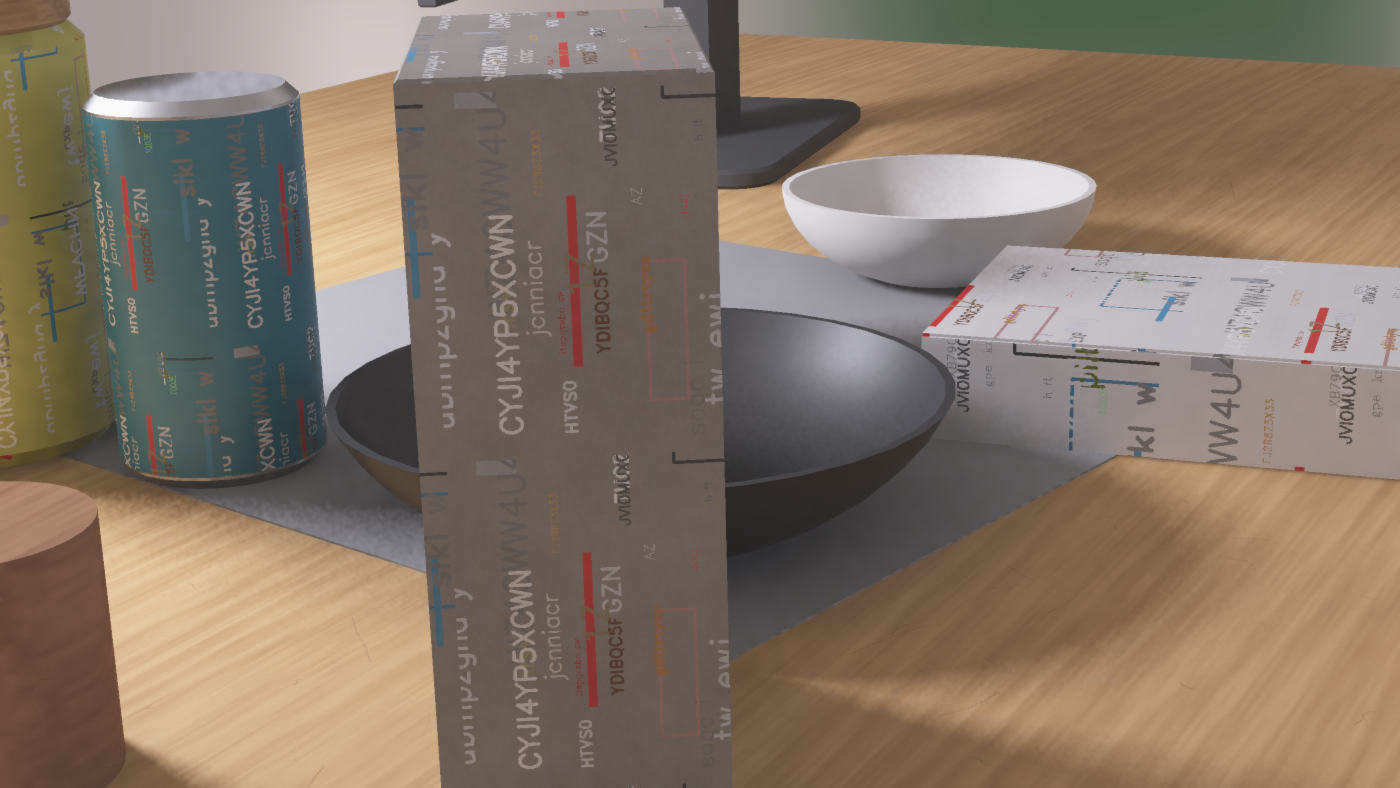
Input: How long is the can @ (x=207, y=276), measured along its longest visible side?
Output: Tip to tip, the can @ (x=207, y=276) measures about 0.130 m.
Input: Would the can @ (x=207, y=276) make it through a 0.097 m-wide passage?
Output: yes
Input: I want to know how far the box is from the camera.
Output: The box is at a depth of 0.422 m.
